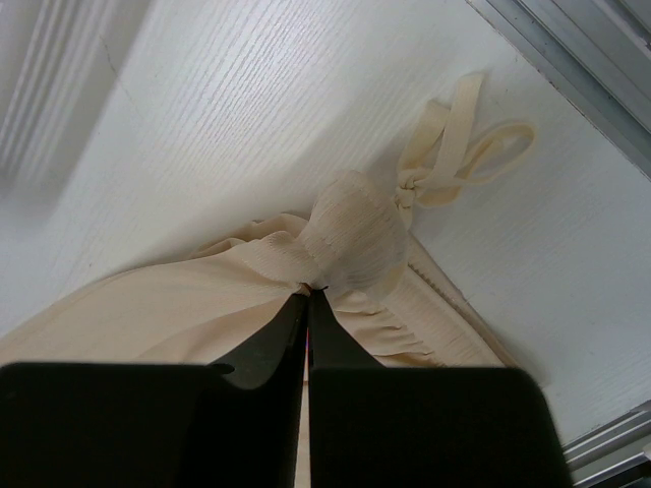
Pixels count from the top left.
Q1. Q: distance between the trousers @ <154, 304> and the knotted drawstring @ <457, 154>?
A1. 9.0 in.

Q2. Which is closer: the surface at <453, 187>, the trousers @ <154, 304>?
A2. The surface at <453, 187>.

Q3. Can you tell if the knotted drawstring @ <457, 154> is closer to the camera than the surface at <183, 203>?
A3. Yes.

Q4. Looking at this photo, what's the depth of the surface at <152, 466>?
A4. 1.1 in.

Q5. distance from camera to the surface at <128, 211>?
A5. 10.8 in.

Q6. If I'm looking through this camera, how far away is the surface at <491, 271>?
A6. 10.1 in.

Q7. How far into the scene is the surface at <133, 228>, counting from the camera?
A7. 11.0 in.

